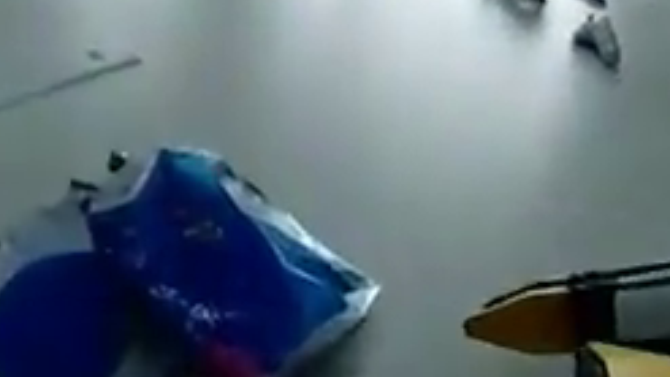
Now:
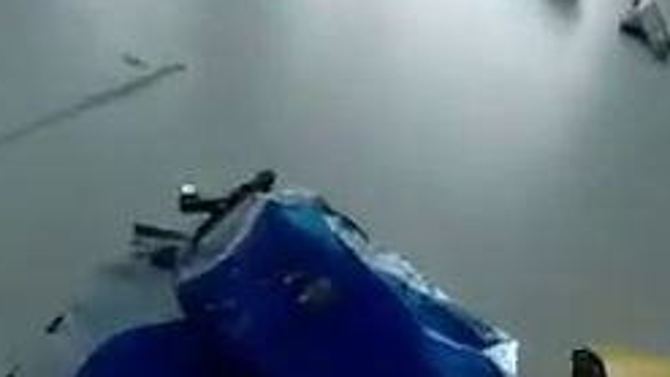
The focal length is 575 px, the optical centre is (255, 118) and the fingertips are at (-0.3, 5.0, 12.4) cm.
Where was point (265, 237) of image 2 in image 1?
[161, 183]
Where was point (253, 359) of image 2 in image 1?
[146, 284]
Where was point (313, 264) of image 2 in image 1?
[201, 208]
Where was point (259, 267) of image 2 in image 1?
[155, 207]
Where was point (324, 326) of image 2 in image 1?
[205, 259]
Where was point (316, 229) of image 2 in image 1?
[206, 179]
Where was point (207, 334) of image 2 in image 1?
[111, 263]
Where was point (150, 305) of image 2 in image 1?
[68, 238]
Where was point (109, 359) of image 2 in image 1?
[30, 277]
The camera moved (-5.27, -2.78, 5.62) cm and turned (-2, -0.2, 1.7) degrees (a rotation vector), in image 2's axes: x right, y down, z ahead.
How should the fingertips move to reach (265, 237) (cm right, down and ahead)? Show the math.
In image 1: (161, 183)
Lens distortion: small
With the camera's turn undone = (161, 183) rotated by (2, 0.2, -1.7) degrees = (165, 165)
Disparity in x = 165 - 265 = -100 px
Pixels from centre = 165 - 255 = -90 px
Depth = (focal length × move right - pixels from centre × move ahead) / disparity = (575 × (-5.27) - (-90) × 5.62) / (-100) = (-3030.25 - (-505.8)) / (-100) = -2524.45 / (-100) = 25.2 cm
Right of the camera = (x - centre x) × depth / focal length = (265 - 255) × 25.2 / 575 = 0.4 cm
Down from the camera = (y - centre y) × depth / focal length = (237 - 118) × 25.2 / 575 = 5.2 cm
Offset = (right, down, depth) - fingertips = (0.4, 5.2, 25.2) - (-0.3, 5.0, 12.4) = (0.7, 0.2, 12.8) cm
Would closing now pinch that exact spot? no
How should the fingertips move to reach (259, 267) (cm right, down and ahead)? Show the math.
In image 1: (155, 207)
Lens distortion: small
With the camera's turn undone = (155, 207) rotated by (2, 0.2, -1.7) degrees = (160, 189)
Disparity in x = 160 - 259 = -99 px
Pixels from centre = 160 - 255 = -95 px
Depth = (focal length × move right - pixels from centre × move ahead) / disparity = (575 × (-5.27) - (-95) × 5.62) / (-99) = (-3030.25 - (-533.9)) / (-99) = -2496.35 / (-99) = 25.2 cm
Right of the camera = (x - centre x) × depth / focal length = (259 - 255) × 25.2 / 575 = 0.2 cm
Down from the camera = (y - centre y) × depth / focal length = (267 - 118) × 25.2 / 575 = 6.5 cm
Offset = (right, down, depth) - fingertips = (0.2, 6.5, 25.2) - (-0.3, 5.0, 12.4) = (0.5, 1.5, 12.8) cm
Would closing now pinch that exact spot? no
